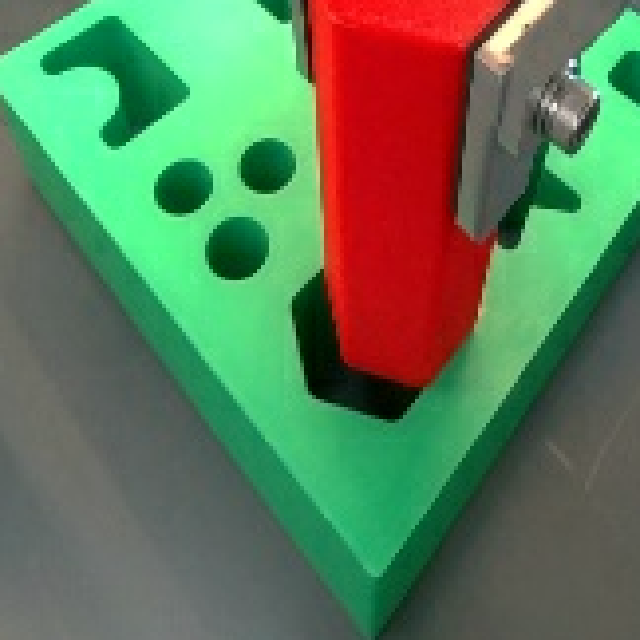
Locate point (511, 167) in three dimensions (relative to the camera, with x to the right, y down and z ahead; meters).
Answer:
(0.040, -0.024, 0.124)

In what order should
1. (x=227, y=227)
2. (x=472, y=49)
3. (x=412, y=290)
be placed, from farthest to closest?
1. (x=227, y=227)
2. (x=412, y=290)
3. (x=472, y=49)

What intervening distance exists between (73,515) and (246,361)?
8.5 cm

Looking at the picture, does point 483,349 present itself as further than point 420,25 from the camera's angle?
Yes

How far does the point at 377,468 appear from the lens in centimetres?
18.2

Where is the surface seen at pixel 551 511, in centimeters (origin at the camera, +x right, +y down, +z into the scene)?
(8.5, 5.3, 22.5)

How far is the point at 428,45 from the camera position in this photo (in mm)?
108

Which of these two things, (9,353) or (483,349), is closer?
(483,349)

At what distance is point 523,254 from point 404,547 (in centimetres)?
9.0

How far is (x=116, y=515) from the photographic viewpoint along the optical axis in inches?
9.12

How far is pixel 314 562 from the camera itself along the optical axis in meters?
0.215

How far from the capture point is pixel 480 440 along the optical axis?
19.1 cm

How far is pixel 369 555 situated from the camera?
0.561 ft

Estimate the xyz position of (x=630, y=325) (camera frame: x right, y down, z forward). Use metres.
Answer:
(0.134, 0.002, 0.258)

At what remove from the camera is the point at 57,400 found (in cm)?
25.3

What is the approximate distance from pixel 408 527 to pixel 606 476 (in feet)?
0.331

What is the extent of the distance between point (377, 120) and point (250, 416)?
0.092m

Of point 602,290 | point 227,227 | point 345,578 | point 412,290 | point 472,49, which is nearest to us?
point 472,49

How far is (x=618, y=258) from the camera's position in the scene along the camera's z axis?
9.79 inches

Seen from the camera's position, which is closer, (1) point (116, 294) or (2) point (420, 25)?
(2) point (420, 25)

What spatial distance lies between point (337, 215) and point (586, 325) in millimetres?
161

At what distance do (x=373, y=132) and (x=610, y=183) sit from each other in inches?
5.72

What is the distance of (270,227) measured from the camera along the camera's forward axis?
0.732 feet
